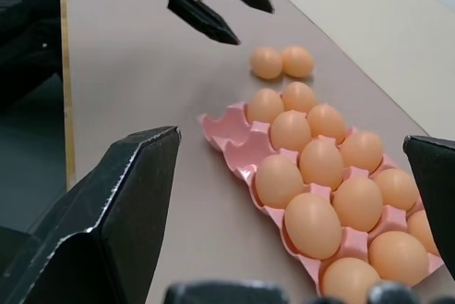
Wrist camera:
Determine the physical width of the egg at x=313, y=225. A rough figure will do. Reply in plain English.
4 centimeters or so.

